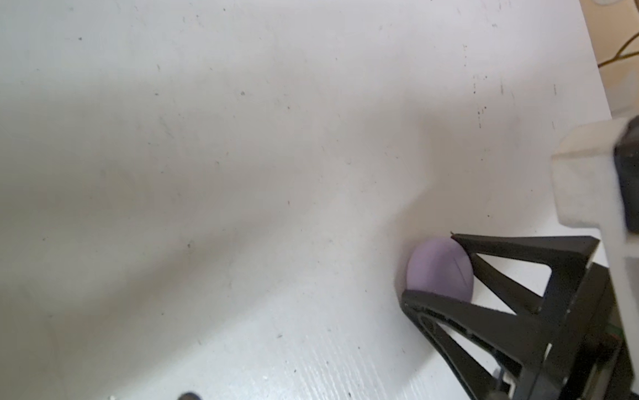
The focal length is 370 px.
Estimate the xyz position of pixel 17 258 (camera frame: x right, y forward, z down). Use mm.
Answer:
(-94, 125, 17)

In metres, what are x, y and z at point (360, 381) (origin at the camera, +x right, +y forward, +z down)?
(0.022, 0.189, 0.087)

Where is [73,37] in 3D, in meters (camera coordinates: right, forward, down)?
(-0.089, 0.143, -0.055)

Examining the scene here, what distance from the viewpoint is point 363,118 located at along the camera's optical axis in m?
0.22

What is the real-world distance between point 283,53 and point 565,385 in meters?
0.19

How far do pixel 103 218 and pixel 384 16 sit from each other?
200 mm

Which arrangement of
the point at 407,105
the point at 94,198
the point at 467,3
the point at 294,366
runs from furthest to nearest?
the point at 467,3 > the point at 407,105 > the point at 294,366 > the point at 94,198

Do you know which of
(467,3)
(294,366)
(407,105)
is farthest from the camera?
(467,3)

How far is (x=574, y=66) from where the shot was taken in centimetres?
43.2

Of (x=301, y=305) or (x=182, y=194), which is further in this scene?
(x=301, y=305)

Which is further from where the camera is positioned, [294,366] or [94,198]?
[294,366]

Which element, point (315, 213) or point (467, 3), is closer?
point (315, 213)

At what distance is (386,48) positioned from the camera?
0.24 meters

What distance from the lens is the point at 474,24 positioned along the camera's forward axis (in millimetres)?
311

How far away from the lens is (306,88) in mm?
199

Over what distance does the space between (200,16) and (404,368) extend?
0.650 feet

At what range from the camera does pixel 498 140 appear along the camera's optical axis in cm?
30.4

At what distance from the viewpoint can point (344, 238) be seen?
19.7 cm

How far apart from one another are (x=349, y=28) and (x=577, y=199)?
158 mm

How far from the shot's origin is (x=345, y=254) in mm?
196

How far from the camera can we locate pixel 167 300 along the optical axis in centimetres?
14.6

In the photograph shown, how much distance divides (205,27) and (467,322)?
178 millimetres
